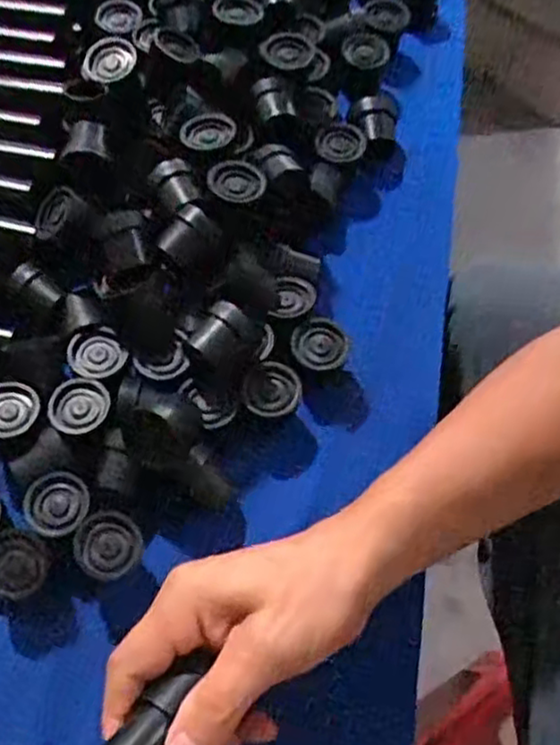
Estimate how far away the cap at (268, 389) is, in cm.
41.1
